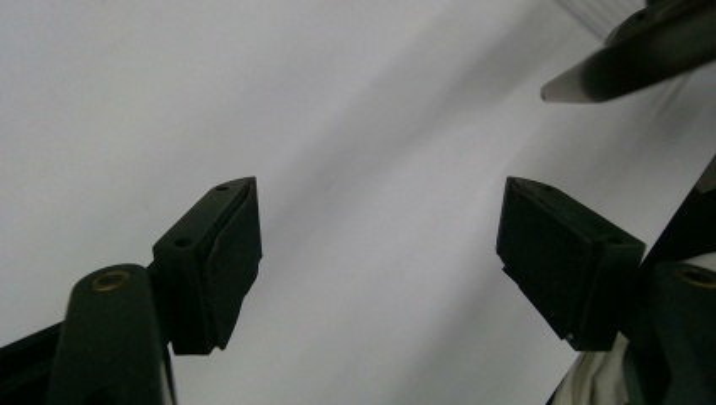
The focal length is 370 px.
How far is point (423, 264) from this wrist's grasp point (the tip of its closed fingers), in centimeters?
13.2

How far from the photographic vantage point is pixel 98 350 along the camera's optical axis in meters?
0.053

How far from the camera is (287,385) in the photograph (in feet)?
0.706

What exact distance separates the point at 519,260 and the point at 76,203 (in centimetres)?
23.9

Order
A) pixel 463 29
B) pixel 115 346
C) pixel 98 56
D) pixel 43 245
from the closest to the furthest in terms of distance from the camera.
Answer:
pixel 115 346
pixel 43 245
pixel 98 56
pixel 463 29

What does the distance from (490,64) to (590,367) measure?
0.261 meters

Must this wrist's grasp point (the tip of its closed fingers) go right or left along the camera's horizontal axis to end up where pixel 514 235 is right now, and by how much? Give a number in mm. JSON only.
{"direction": "right", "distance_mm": 34}

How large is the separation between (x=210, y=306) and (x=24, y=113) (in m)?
0.234

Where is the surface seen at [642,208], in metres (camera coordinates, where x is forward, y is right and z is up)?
(0.268, 0.210, -0.004)

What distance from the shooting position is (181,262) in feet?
0.228

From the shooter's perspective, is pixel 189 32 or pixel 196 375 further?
pixel 189 32

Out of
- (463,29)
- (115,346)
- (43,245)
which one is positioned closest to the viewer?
(115,346)

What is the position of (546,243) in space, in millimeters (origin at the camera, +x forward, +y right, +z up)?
(87, 45, -10)

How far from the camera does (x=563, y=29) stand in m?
0.281

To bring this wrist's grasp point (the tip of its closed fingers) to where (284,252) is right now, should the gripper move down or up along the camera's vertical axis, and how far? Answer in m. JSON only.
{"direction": "down", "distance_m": 0.023}

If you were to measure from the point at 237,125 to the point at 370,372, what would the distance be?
0.175 meters

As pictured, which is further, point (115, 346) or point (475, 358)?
point (475, 358)

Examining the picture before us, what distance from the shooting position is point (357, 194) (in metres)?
0.238

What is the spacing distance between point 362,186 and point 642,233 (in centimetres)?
20.9

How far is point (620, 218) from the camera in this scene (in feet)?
0.867

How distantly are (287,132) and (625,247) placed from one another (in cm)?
20.1

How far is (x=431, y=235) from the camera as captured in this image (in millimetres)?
241

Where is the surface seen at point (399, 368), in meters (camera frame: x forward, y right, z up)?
(0.226, 0.025, -0.103)

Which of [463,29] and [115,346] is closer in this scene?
[115,346]

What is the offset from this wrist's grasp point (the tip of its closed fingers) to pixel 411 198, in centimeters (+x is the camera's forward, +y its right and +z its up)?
(13.0, 2.6, 1.1)

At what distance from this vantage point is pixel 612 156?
27.1 cm

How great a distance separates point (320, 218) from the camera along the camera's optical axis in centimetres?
23.3
